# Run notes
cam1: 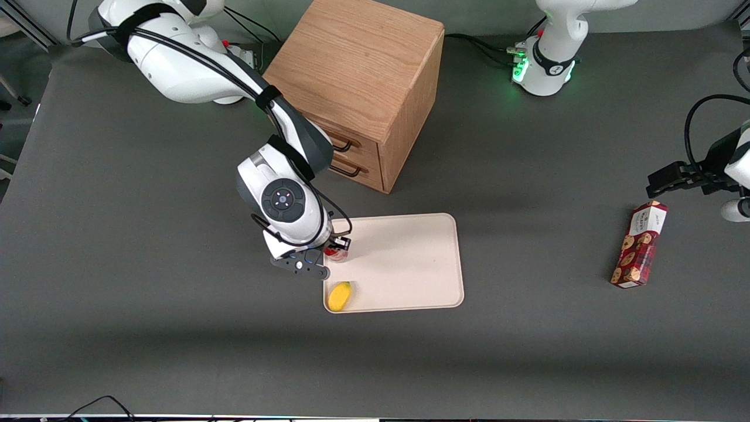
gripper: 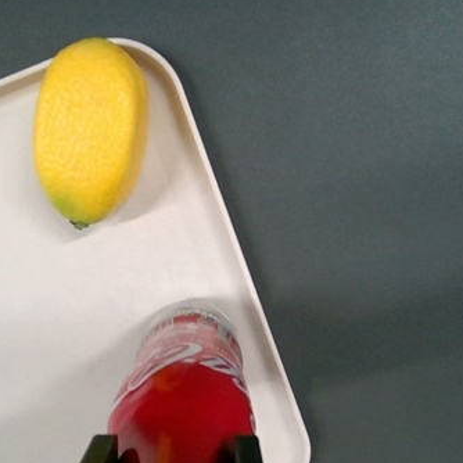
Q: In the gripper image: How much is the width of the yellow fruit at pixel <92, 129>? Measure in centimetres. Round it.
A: 5
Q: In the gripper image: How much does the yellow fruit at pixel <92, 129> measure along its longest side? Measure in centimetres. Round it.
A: 8
